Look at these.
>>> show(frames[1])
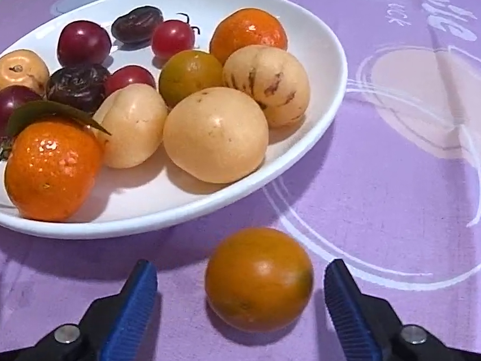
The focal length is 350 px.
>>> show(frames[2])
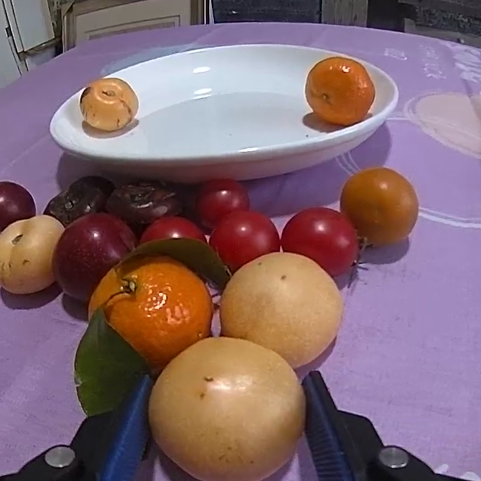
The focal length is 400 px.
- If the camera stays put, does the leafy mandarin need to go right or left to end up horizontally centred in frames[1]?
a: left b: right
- b
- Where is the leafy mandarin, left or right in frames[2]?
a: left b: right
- a
